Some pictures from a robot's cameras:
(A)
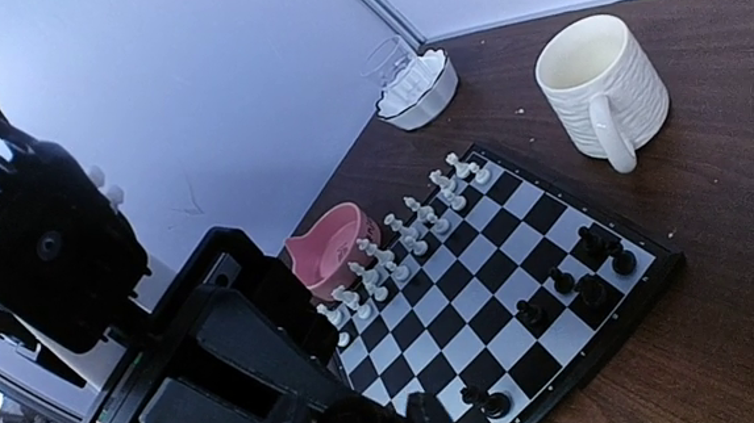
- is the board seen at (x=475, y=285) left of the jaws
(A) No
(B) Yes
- A
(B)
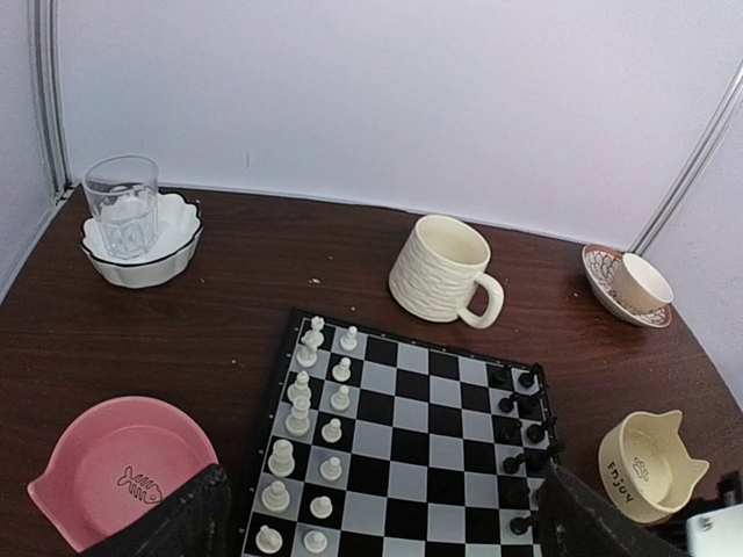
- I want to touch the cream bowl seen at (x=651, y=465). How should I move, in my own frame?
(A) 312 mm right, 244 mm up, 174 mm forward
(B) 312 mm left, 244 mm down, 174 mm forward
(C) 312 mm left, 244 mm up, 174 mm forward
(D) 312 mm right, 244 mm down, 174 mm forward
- D
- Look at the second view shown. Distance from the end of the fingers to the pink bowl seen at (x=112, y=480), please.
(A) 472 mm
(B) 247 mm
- B
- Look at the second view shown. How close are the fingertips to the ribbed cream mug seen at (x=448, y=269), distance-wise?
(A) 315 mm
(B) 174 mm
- A
